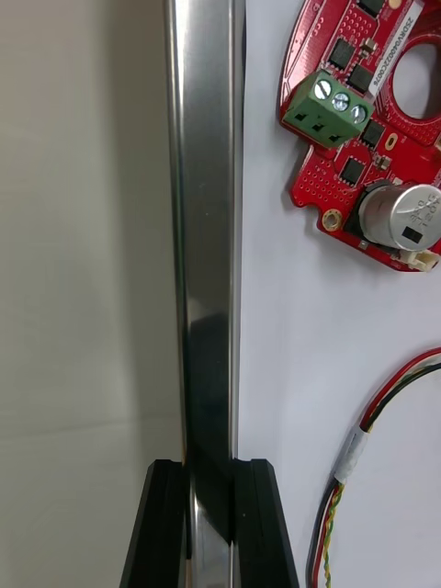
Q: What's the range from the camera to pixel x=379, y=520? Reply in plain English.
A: It's 18.4 cm away.
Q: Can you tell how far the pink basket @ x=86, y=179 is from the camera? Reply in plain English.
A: I can't tell, because I don't see any pink basket.
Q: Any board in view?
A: yes
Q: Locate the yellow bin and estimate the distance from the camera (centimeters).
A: I can't spot any yellow bin.
